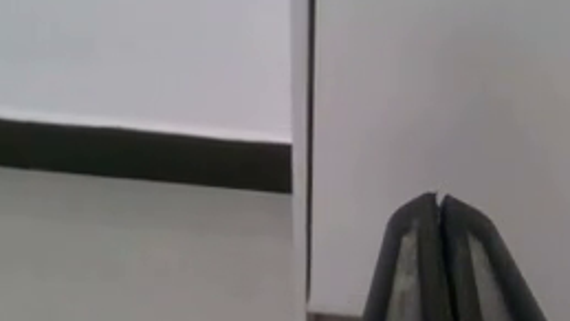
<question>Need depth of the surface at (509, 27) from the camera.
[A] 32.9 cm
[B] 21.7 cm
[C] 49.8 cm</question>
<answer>A</answer>
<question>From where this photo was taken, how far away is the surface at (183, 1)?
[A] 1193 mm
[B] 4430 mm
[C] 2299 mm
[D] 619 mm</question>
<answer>D</answer>
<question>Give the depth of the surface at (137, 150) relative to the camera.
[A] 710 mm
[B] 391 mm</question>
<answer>A</answer>
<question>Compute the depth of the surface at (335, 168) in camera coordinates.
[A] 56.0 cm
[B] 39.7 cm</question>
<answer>B</answer>
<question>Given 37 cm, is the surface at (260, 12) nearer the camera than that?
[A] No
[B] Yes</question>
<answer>A</answer>
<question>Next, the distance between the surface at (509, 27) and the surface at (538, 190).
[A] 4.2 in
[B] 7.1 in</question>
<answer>A</answer>
